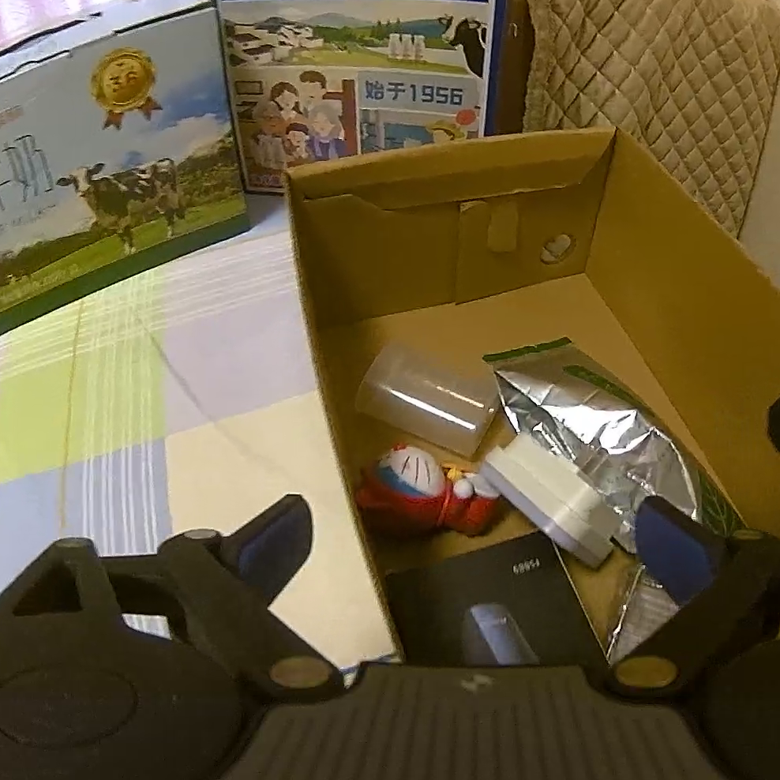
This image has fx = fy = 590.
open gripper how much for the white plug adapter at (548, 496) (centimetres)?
3.1 cm
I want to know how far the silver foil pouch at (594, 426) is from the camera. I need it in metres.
0.306 m
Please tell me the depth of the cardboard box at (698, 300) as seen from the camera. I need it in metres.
0.320 m
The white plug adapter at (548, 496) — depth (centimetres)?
25.1 cm
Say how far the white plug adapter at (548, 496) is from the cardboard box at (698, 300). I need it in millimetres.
151 mm
